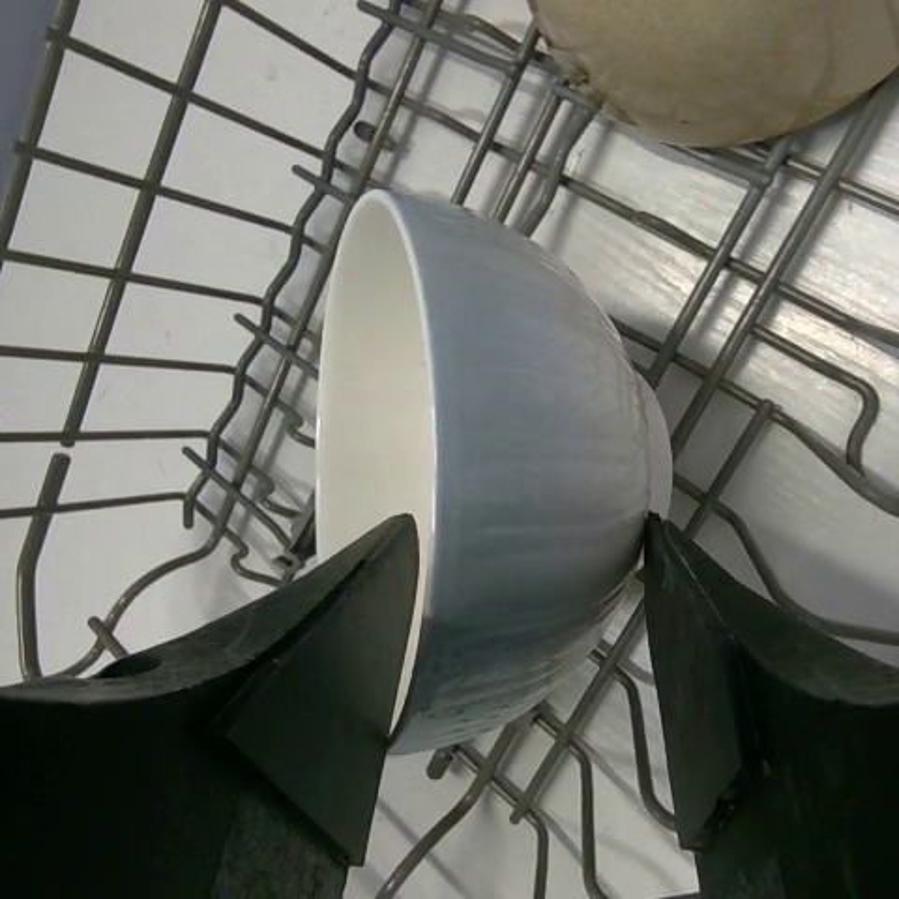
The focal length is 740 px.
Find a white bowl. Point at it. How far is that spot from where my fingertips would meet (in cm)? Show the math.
Where the fingertips would meet: at (527, 537), depth ≈ 14.9 cm
White bowl: at (487, 407), depth ≈ 11.2 cm
Ahead = object depth - fingertip depth = 11.2 - 14.9 = -3.7 cm
Right of the fingertips ≈ -0.5 cm
Down from the fingertips ≈ -2.4 cm
Straight-line distance = √(ahead² + right² + down²) = √((-3.7)² + (-0.5)² + (-2.4)²) = 4.4 cm
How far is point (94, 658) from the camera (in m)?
0.27
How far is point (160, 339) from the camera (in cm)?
31.5
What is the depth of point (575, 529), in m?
0.12
